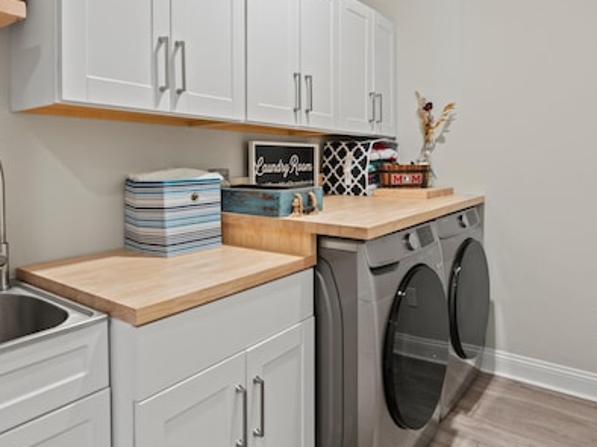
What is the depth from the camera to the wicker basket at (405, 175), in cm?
276.1
